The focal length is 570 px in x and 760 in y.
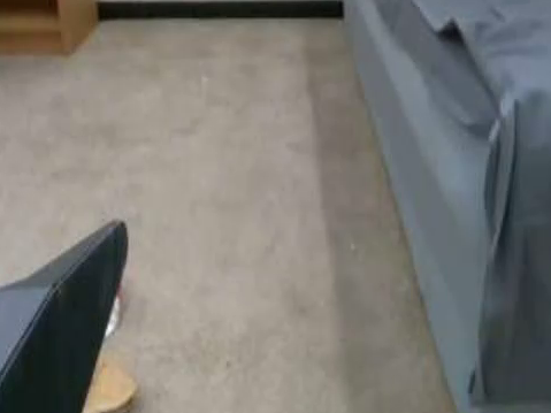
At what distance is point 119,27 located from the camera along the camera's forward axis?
6.108 feet

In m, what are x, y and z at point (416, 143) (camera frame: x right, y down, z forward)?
(0.166, -0.056, 0.652)

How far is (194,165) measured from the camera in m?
1.12

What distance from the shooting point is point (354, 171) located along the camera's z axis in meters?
1.09

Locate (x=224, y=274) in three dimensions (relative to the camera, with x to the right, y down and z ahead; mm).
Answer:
(-73, 74, 858)

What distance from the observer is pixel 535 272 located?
44.0 centimetres

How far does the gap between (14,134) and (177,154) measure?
1.215 ft

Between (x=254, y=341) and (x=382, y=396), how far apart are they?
0.571 feet

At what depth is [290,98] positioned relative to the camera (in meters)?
1.38

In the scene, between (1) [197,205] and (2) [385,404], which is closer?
(2) [385,404]

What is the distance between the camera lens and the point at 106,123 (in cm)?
128.3

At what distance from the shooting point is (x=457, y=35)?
0.55 m

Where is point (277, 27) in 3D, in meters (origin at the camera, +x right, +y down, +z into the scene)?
(0.011, -0.444, 1.852)

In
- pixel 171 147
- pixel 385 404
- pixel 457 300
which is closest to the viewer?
pixel 457 300

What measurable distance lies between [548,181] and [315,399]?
0.35 m

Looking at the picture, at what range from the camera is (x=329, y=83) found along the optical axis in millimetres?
1462

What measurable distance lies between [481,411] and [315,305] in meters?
0.29

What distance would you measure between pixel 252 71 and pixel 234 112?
0.23m

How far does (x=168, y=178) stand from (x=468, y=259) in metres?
0.70

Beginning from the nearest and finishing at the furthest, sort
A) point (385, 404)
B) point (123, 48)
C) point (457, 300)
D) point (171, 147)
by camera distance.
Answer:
point (457, 300) < point (385, 404) < point (171, 147) < point (123, 48)

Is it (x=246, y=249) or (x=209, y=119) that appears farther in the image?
(x=209, y=119)

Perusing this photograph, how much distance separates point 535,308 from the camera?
1.481 feet
